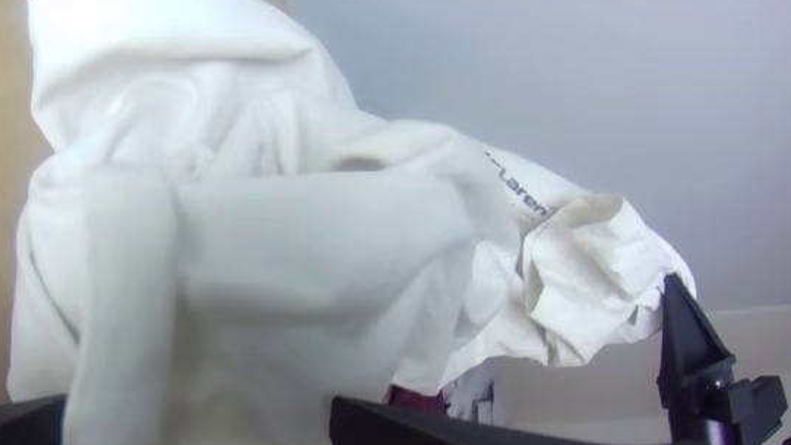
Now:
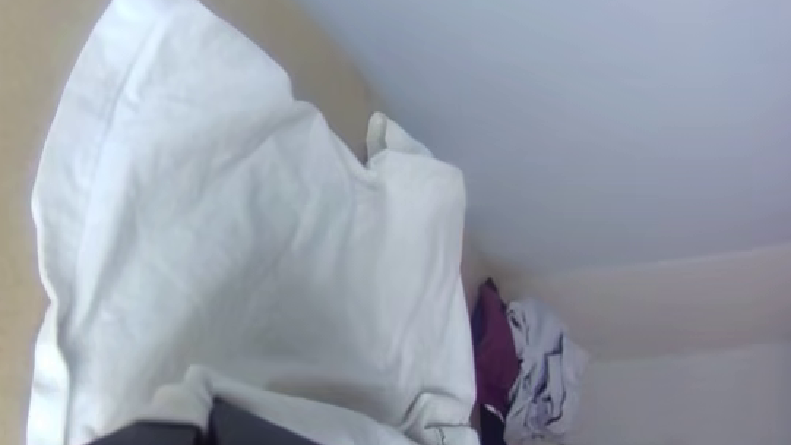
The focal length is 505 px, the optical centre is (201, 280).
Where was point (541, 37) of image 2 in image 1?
[512, 46]
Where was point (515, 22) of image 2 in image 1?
[486, 25]
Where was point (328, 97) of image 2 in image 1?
hidden
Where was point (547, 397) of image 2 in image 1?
out of view
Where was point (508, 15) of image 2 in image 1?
[480, 15]
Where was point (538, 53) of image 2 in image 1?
[505, 65]
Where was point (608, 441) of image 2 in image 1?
out of view
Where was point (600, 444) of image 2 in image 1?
out of view
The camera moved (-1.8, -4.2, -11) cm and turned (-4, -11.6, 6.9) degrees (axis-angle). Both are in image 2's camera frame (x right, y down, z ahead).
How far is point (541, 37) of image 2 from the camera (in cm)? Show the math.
Same point in image 1: (512, 46)
Lens distortion: too large to triangulate
Depth ≈ 46.0 cm
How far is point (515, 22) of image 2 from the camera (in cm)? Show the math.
Same point in image 1: (486, 25)
Lens distortion: too large to triangulate
Depth ≈ 45.7 cm
